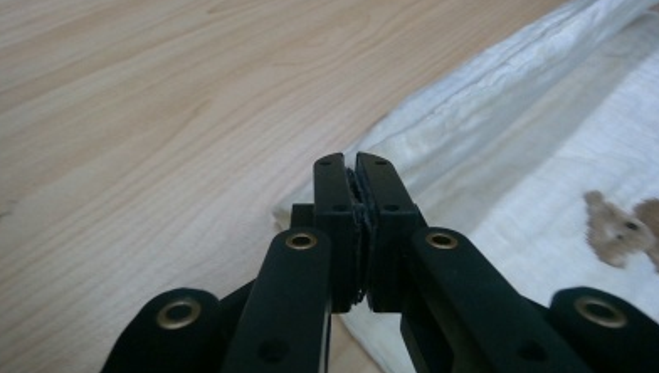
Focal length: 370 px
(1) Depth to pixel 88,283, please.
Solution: Pixel 88,283 has a depth from the camera of 145 millimeters.
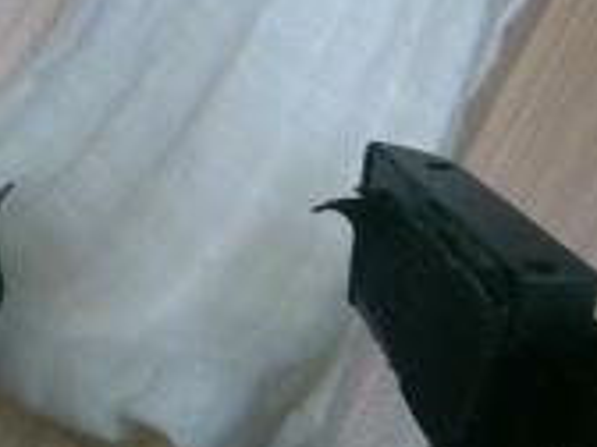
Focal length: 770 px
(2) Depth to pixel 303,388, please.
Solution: Pixel 303,388 has a depth from the camera of 112 millimeters.
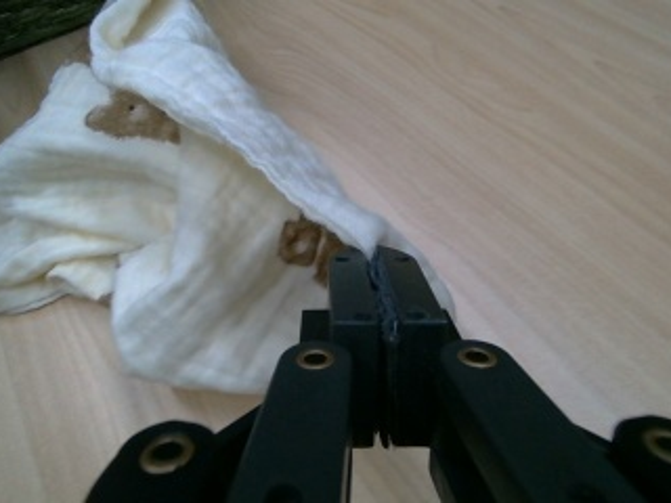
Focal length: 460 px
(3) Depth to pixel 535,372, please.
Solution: Pixel 535,372 has a depth from the camera of 168 millimeters.
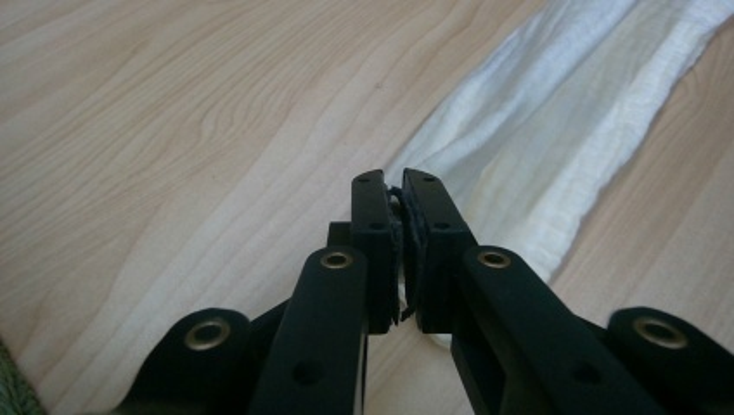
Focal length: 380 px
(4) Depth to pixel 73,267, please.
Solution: Pixel 73,267 has a depth from the camera of 158 millimeters.
